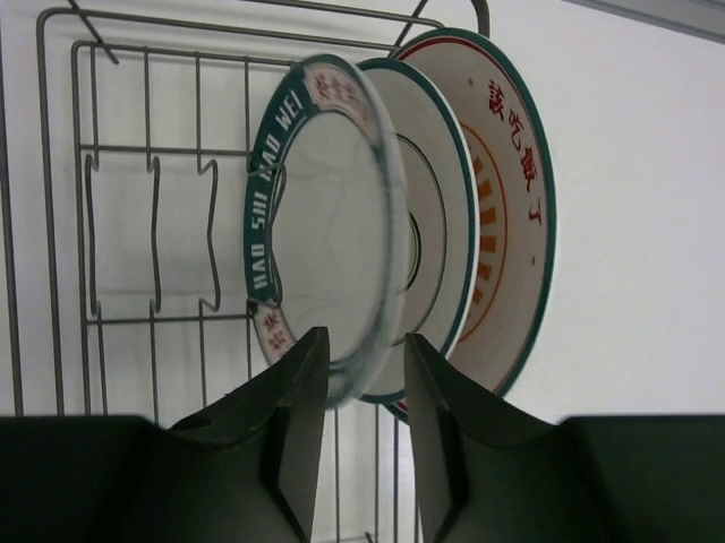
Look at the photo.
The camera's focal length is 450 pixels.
Locate the orange-patterned plate with one point.
(510, 204)
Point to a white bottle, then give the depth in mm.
I don't see any white bottle in this image.
